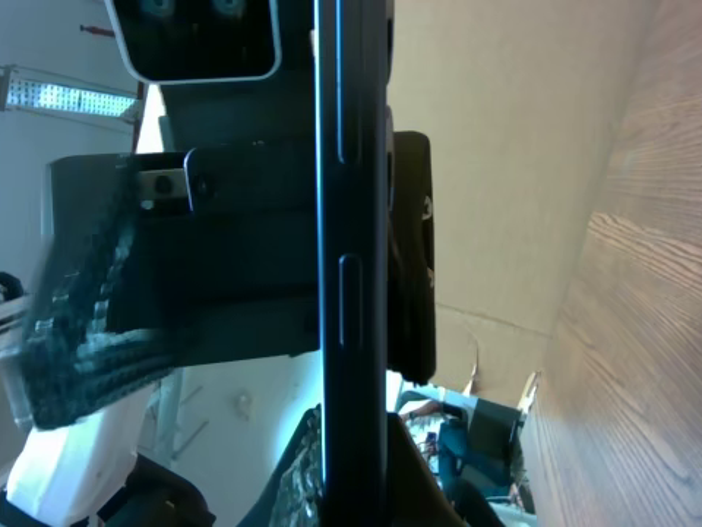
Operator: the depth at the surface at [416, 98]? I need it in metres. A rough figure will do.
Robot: 0.81
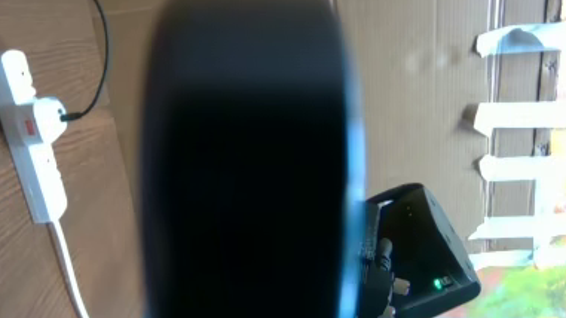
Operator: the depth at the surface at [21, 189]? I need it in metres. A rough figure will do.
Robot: 0.55
